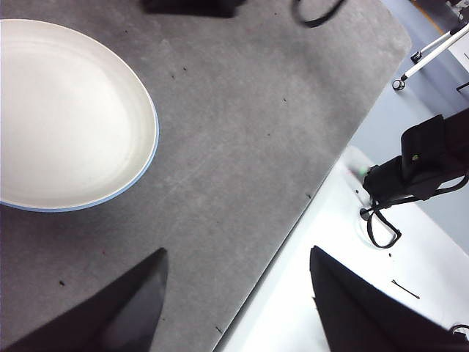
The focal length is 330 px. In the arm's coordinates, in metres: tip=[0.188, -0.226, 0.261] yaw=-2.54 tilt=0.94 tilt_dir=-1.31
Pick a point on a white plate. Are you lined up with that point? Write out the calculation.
White plate: pixel (67, 110)
Spot straight below the gripper: (138, 321)
Offset right in the picture ≈ -0.101 m
Offset up in the picture ≈ 0.177 m
Picture right, in the arm's axes = (cos(yaw), sin(yaw)) = (cos(-2.54), sin(-2.54)) = (-0.824, -0.566)
Picture up, in the arm's axes = (-sin(yaw), cos(yaw)) = (0.566, -0.824)
Move = offset right × picture right + offset up × picture up = -0.101 × (-0.824, -0.566) + 0.177 × (0.566, -0.824) = (0.183, -0.089) m
New position = tip + move = (0.188, -0.226) + (0.183, -0.089) = (0.371, -0.315) m
Distance to move = √(0.183² + (-0.089)²) = 0.203 m
Lined up (within 0.02 m)? 0.203 ≥ 0.02, so no
